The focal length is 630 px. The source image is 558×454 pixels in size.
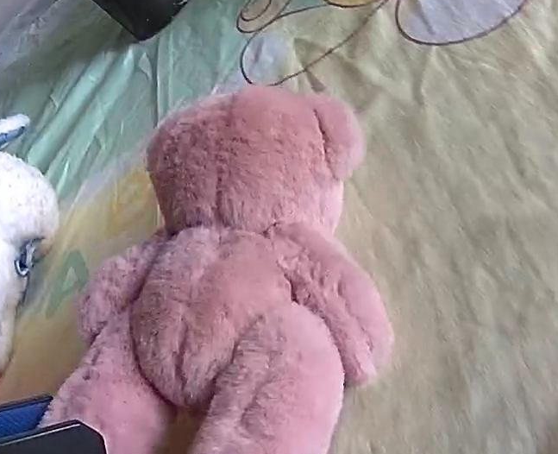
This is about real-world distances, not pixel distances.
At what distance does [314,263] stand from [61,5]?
52.4 cm

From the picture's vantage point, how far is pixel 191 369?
16.3 centimetres

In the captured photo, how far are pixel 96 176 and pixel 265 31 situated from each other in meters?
0.123

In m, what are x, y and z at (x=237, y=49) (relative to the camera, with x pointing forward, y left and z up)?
(0.335, 0.021, 0.095)

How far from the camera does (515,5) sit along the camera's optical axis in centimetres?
23.0

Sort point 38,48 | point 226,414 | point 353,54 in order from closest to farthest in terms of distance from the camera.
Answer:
point 226,414 < point 353,54 < point 38,48

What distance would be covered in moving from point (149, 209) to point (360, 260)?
0.127 meters

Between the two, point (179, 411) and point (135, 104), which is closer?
point (179, 411)

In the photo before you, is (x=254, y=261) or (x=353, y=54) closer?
(x=254, y=261)

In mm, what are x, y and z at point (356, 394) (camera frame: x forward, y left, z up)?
(182, -23, -48)

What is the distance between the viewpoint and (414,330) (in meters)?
0.183

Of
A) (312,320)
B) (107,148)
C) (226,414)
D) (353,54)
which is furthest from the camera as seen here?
(107,148)

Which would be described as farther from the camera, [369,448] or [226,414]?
[369,448]

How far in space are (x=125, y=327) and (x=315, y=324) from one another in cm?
5.6

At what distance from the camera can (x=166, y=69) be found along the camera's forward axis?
37.0 centimetres

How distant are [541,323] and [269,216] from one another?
0.082 meters

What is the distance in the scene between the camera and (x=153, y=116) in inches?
13.71

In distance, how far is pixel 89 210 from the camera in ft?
1.108

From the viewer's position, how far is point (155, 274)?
18.4 centimetres

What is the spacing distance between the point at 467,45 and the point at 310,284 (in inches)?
4.81

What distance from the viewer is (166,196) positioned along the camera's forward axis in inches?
7.91

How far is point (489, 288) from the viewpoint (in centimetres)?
17.5

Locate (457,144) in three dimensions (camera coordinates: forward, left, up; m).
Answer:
(0.211, -0.060, 0.029)
